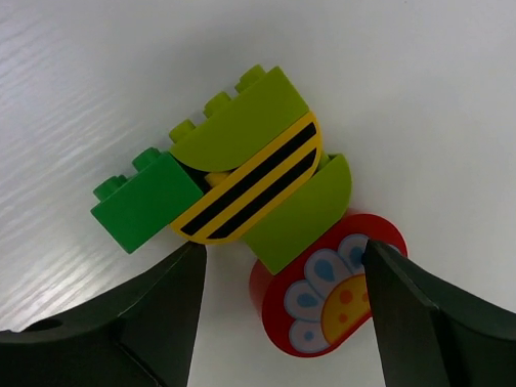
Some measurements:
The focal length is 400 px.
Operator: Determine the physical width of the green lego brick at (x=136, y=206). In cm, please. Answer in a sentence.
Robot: Edge to edge, the green lego brick at (x=136, y=206) spans 2 cm.
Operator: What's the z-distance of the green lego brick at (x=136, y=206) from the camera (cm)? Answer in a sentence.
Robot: The camera is separated from the green lego brick at (x=136, y=206) by 13 cm.
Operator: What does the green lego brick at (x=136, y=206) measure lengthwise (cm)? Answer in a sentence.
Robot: The physical length of the green lego brick at (x=136, y=206) comes to roughly 3 cm.
